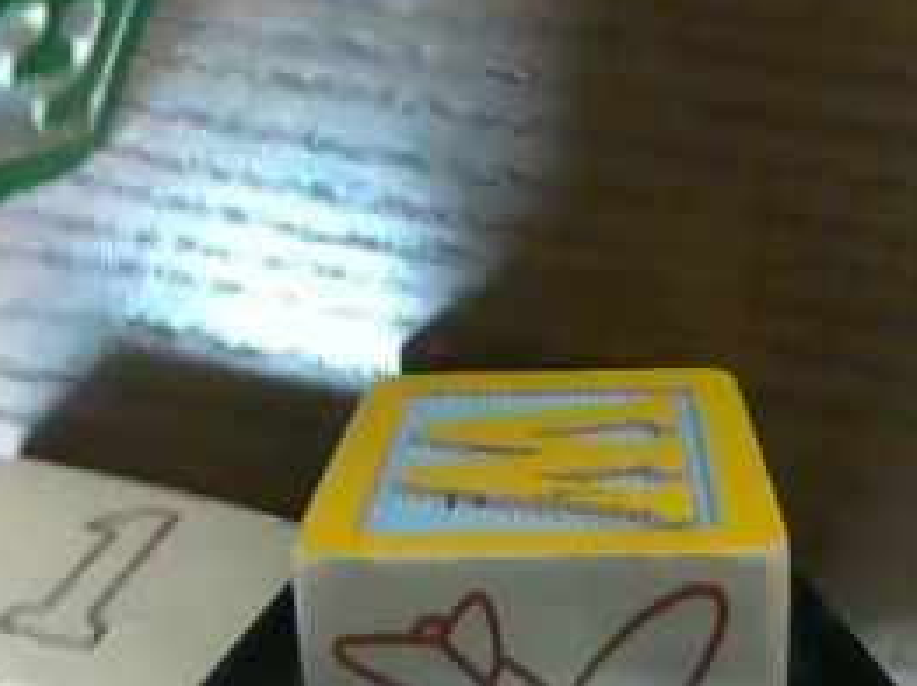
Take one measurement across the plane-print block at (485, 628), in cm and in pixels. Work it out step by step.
Physical size ≈ 2.8 cm
Opposite edges: (302, 628), (785, 628)
Apparent size = 785 - 302 = 483 px
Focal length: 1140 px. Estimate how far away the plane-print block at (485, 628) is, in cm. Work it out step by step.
Depth = focal length × physical size / apparent size = 1140 × 2.8 / 483 = 6.6 cm
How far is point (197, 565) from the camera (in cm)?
9.2
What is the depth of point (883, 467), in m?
0.094
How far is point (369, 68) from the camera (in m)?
0.091
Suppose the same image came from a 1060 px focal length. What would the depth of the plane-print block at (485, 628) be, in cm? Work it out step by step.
Depth = focal length × physical size / apparent size = 1060 × 2.8 / 483 = 6.1 cm
